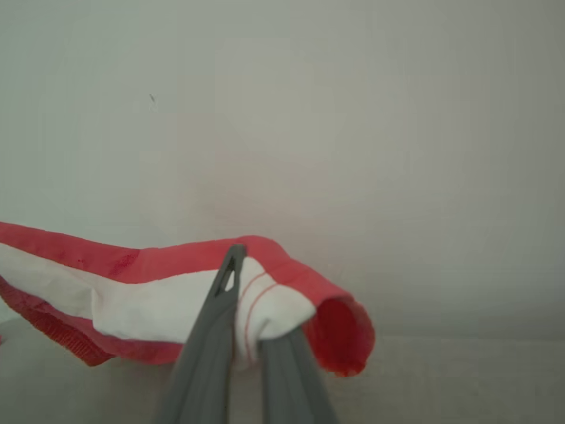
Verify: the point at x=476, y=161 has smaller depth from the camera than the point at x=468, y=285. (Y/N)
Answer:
Y
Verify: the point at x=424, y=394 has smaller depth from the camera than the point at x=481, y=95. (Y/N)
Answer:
Y
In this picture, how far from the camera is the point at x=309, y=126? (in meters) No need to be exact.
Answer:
~0.33 metres
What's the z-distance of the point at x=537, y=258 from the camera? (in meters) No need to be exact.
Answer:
~0.31 metres
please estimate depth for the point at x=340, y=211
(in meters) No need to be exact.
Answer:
~0.36 metres
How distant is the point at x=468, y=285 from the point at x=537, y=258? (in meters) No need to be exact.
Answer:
~0.07 metres
